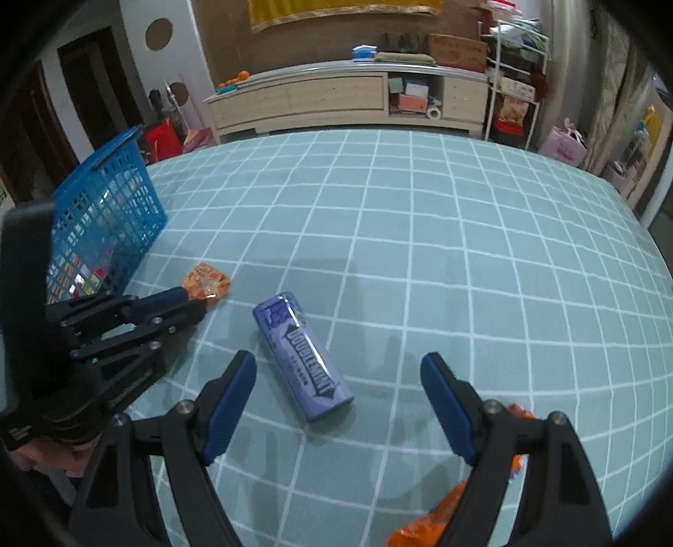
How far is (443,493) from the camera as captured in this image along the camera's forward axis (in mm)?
95

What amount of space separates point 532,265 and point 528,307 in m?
0.044

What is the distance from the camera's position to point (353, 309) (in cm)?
16.7

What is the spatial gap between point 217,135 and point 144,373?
1773 millimetres

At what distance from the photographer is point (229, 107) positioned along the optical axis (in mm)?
1179

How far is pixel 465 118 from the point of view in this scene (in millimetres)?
1101

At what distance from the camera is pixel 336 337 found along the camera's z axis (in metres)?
0.157

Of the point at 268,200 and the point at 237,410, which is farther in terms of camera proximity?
the point at 268,200

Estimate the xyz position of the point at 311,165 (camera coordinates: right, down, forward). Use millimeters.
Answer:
(-30, -140, 277)

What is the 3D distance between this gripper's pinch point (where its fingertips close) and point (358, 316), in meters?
0.040

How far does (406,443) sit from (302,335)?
3.28 inches

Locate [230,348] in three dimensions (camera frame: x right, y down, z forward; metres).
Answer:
(-0.073, 0.042, 0.159)

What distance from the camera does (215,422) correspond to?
6.4 cm

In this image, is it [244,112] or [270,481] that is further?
[244,112]

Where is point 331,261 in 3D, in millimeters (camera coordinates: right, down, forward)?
(-5, -19, 192)

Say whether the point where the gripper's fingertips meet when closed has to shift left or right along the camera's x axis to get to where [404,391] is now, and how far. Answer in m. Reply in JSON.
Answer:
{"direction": "right", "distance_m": 0.037}

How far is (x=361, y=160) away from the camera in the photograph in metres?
0.273

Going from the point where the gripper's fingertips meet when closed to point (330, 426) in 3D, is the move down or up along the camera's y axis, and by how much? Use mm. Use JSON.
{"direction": "down", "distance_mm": 40}

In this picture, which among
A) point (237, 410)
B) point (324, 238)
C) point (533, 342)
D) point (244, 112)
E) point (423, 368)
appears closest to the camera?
point (237, 410)

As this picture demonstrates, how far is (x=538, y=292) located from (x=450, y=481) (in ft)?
0.487

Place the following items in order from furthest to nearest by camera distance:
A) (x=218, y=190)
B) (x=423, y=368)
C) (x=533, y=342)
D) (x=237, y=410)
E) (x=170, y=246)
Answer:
(x=218, y=190), (x=170, y=246), (x=533, y=342), (x=423, y=368), (x=237, y=410)

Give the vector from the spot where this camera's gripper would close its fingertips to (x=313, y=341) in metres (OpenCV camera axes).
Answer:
(-0.014, -0.007, 0.008)

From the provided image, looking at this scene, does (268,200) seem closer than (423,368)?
No

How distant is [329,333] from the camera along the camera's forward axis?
159 mm

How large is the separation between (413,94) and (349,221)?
1363mm

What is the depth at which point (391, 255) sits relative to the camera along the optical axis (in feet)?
0.618

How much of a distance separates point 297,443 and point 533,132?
1.758 metres
